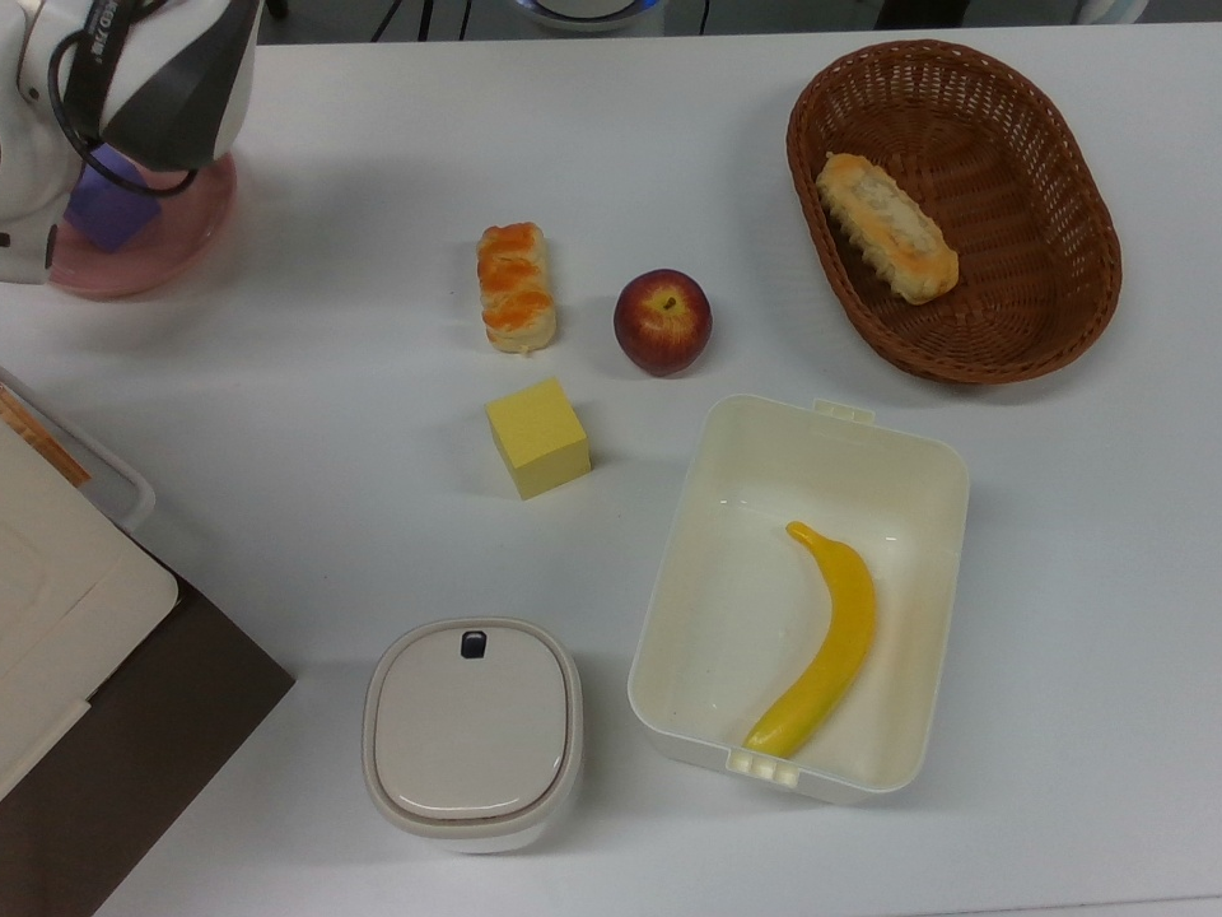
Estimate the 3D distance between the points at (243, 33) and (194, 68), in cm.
4.0
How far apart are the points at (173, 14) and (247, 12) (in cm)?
4.1
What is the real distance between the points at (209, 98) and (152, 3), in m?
0.062
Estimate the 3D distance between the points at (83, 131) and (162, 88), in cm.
22.8
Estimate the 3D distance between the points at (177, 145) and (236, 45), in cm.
6.9
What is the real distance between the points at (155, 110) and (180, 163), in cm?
4.0
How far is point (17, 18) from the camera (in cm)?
62.5
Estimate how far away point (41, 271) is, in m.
0.770
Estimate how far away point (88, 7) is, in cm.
63.9
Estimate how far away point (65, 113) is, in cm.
67.0
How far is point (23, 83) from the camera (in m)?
0.652
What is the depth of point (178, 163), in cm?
69.4
